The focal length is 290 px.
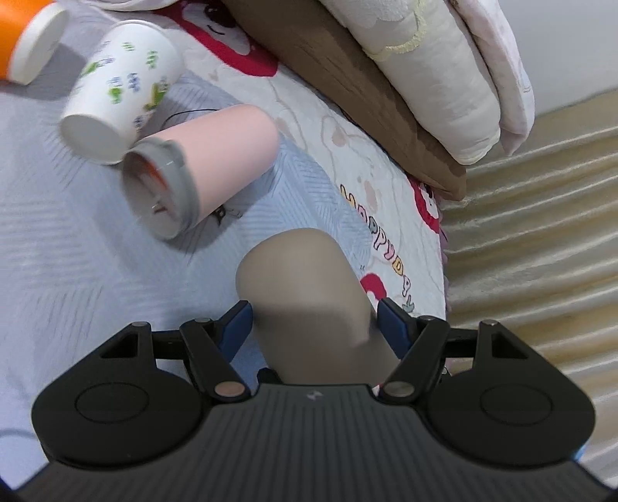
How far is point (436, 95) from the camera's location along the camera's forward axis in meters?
0.38

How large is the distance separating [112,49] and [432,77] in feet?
1.32

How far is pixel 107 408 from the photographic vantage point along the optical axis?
44mm

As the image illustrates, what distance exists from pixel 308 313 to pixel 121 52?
18.6 centimetres

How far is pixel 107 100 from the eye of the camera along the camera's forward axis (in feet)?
0.37

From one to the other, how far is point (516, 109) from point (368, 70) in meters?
0.30

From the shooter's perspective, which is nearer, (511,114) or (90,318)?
(90,318)

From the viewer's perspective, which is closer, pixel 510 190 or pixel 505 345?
pixel 505 345

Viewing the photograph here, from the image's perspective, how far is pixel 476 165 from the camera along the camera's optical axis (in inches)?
37.54

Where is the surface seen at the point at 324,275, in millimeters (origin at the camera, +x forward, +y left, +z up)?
(146, -6, -19)

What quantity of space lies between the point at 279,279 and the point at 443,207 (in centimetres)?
109.3

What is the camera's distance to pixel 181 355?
88mm

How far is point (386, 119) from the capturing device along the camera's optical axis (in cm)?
44.3

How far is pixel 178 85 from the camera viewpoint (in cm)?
20.3

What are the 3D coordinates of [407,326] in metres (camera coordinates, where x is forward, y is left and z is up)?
(0.111, -0.039, -0.037)

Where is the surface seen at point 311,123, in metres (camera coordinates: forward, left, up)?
(0.379, 0.002, 0.159)

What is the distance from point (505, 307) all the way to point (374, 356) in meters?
0.77

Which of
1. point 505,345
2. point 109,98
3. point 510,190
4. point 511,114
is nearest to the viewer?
point 505,345

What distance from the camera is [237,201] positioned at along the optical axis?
23.0 cm

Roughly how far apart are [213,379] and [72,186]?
15.7 cm

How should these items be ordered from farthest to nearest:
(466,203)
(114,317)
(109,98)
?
(466,203) → (114,317) → (109,98)

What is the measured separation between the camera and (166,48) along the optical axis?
0.14 metres

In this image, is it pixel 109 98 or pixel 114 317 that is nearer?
pixel 109 98
